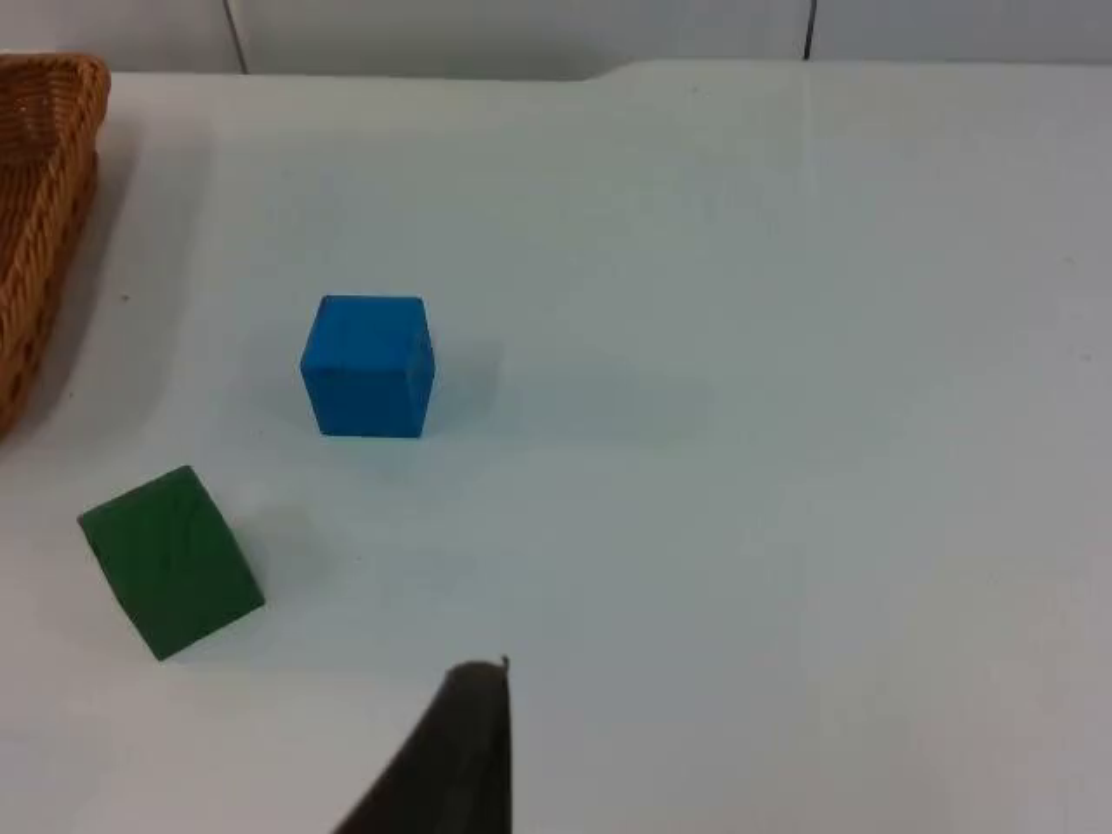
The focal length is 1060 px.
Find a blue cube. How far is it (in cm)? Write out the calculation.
Pixel: (365, 367)
Opposite edges: (365, 437), (370, 296)
Apparent size = √((370 − 365)² + (437 − 296)²) = 141 px
Actual size ≈ 6.8 cm
Distance = focal length × actual size ÷ apparent size = 1060 × 6.8 ÷ 141 = 51.1 cm
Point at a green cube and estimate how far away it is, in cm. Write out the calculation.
Pixel: (169, 560)
Opposite edges: (135, 488), (208, 634)
Apparent size = √((208 − 135)² + (634 − 488)²) = 163 px
Actual size ≈ 6.8 cm
Distance = focal length × actual size ÷ apparent size = 1060 × 6.8 ÷ 163 = 44.2 cm
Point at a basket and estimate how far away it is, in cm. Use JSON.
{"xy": [37, 209], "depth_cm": 54.1}
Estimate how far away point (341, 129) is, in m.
0.693
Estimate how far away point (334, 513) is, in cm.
49.2
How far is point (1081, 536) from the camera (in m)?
0.468
